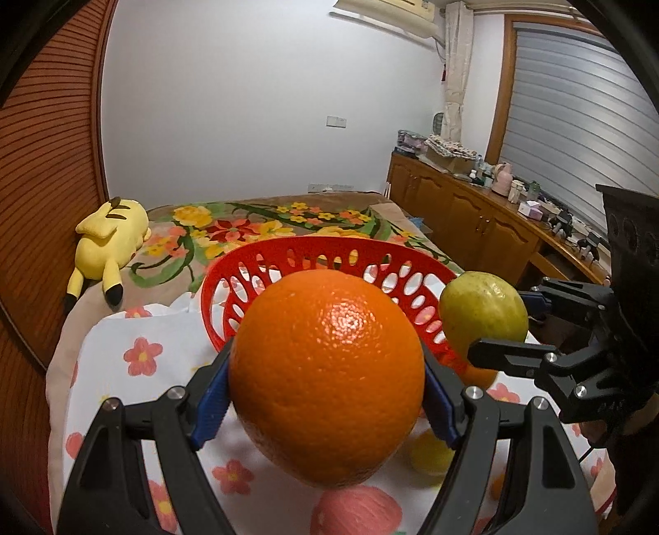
Q1. In this picture, how far from the camera is point [251, 251]?
(A) 0.40m (B) 0.26m
A1. B

Q2. Can you see whether point [179, 141] or point [417, 128] is farther from the camera?
(A) point [179, 141] (B) point [417, 128]
A2. B

Q3. Quick one: depth of point [355, 175]?
(A) 4.13m (B) 2.17m
A3. B

Q4. Of point [330, 230] and point [428, 104], is the latter farther from the camera?
(A) Yes (B) No
A4. A

Q5. Depth estimate for point [250, 264], please.
(A) 1.06m (B) 0.52m (C) 0.26m
A5. C

Q6. What's the straight distance from point [428, 104] over to point [250, 264]?
(A) 1.15m (B) 2.51m
A6. B

